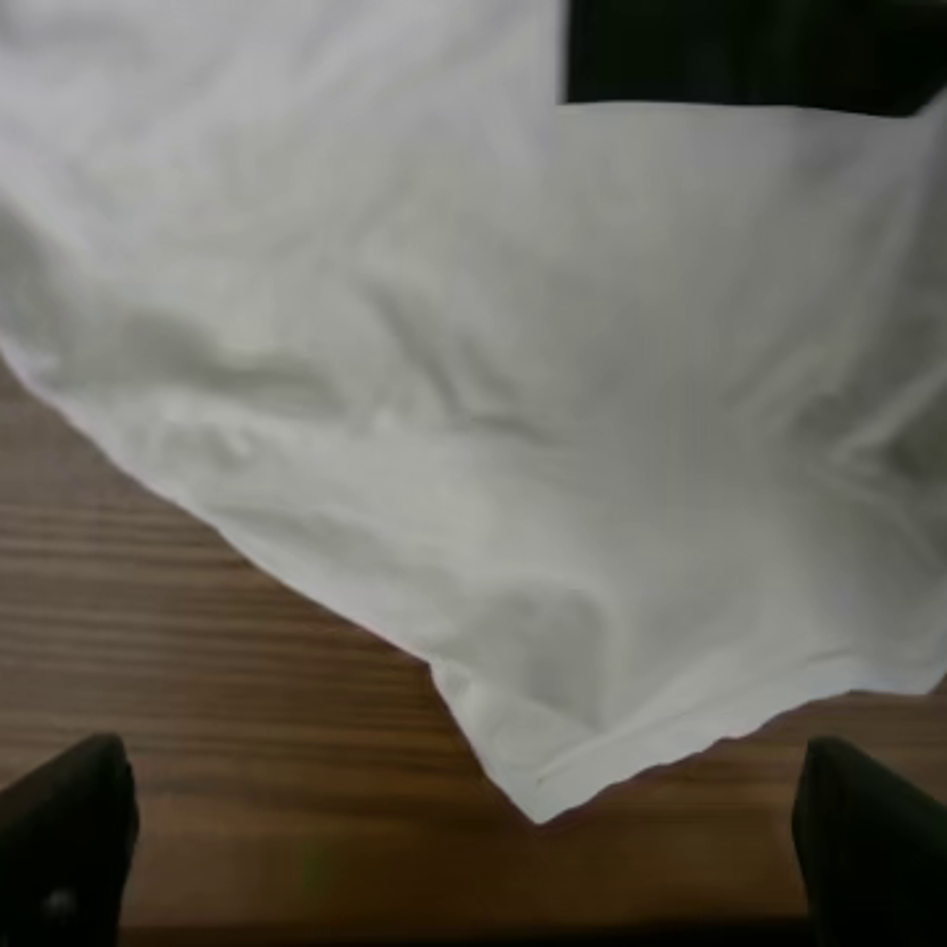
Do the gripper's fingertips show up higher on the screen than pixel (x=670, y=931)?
Yes.
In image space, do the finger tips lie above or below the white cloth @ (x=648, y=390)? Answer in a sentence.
The finger tips appear below the white cloth @ (x=648, y=390) in the 2D image.
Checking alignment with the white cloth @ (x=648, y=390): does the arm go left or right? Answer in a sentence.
With the gripper as reference, the white cloth @ (x=648, y=390) sits to the right.
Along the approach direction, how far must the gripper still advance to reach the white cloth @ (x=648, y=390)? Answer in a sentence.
Moving straight along its axis, the tool tip reaches the level of the white cloth @ (x=648, y=390) after 13.4 centimeters.
